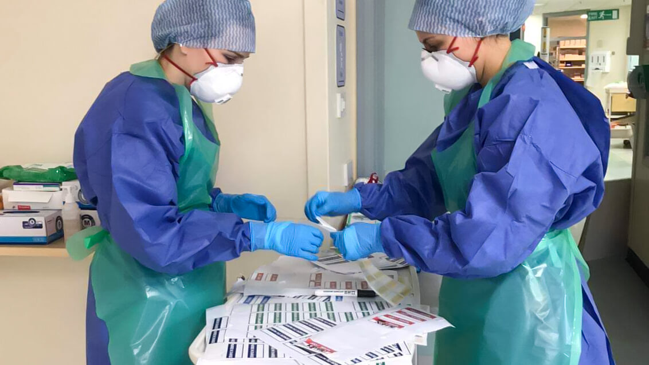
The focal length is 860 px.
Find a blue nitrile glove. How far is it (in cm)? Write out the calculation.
Position in the image: (286, 238)
Edge pixels: (251, 233), (321, 243)
Size in pixels = sqrt((321 - 251)**2 + (243 - 233)**2) = 71 px
Physical size ~ 15.0 cm
Depth = focal length * physical size / size in pixels = 860 * 15.0 / 71 = 181.7 cm
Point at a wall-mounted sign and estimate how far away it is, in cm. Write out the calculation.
Position in the image: (340, 55)
Edge pixels: (340, 25), (340, 86)
Size in pixels = 86 - 25 = 61 px
Physical size ~ 17.4 cm
Depth = focal length * physical size / size in pixels = 860 * 17.4 / 61 = 245.3 cm
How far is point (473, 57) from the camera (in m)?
1.821
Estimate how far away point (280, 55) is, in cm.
227.3
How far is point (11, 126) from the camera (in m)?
2.451
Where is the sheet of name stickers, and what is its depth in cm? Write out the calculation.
Position in the image: (301, 279)
Edge pixels: (246, 282), (397, 279)
Size in pixels = sqrt((397 - 246)**2 + (282 - 279)**2) = 151 px
Physical size ~ 34.1 cm
Depth = focal length * physical size / size in pixels = 860 * 34.1 / 151 = 194.2 cm
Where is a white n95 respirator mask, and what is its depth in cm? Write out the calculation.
Position in the image: (449, 69)
Edge pixels: (421, 64), (475, 72)
Size in pixels = sqrt((475 - 421)**2 + (72 - 64)**2) = 55 px
Physical size ~ 11.7 cm
Depth = focal length * physical size / size in pixels = 860 * 11.7 / 55 = 182.9 cm
